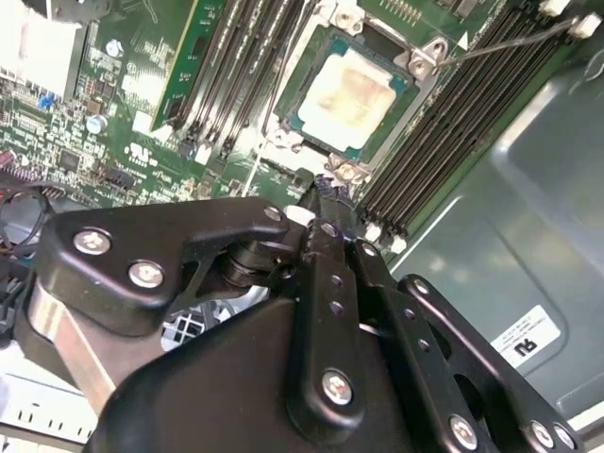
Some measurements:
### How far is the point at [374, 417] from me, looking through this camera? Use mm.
68 millimetres

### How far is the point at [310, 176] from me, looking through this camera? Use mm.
235 millimetres

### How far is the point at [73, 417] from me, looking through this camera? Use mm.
243 millimetres

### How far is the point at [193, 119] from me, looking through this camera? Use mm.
211 millimetres

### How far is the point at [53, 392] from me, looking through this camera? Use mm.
229 millimetres

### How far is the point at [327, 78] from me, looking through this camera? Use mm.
195 millimetres

